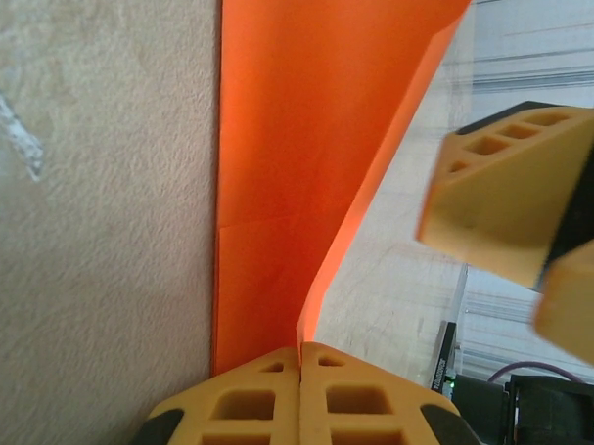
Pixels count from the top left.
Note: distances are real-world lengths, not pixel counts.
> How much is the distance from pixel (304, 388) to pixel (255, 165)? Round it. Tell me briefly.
My estimate is 2 in.
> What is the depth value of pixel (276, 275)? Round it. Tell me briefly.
4 in, roughly.
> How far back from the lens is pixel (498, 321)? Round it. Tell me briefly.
Approximately 28 in.
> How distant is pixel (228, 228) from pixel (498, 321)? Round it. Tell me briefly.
It comes to 30 in.
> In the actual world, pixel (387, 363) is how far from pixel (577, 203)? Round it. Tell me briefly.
6 in or so.
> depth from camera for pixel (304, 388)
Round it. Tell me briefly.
The camera is 3 in from pixel (304, 388).
